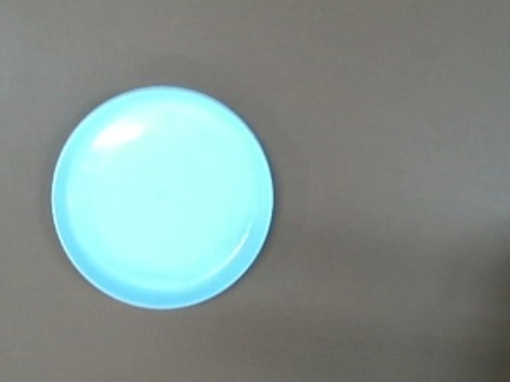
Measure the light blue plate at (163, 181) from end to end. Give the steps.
True size ≈ 18.7 cm
Endpoints: (162, 87), (162, 309)
Apparent size = 309 − 87 = 222 px
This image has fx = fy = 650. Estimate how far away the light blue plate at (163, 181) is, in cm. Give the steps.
Distance from the camera = focal length × true size / apparent size = 650 × 18.7 / 222 = 54.8 cm
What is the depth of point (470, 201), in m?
0.57
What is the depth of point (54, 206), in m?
0.55
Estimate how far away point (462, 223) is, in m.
0.57
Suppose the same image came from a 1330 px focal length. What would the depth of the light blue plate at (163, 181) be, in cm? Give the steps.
Distance from the camera = focal length × true size / apparent size = 1330 × 18.7 / 222 = 112.0 cm
